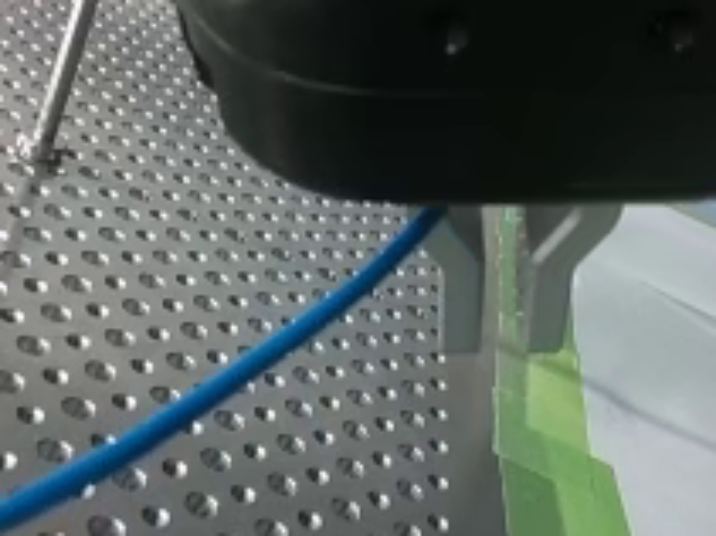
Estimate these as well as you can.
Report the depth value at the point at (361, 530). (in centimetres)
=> 29.2 cm.
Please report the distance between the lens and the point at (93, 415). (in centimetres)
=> 29.0 cm.
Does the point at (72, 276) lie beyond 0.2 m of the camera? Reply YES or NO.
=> YES.
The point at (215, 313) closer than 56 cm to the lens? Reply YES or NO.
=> YES.
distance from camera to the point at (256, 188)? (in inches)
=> 18.4 in.
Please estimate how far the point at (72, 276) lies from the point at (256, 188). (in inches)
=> 5.4 in.
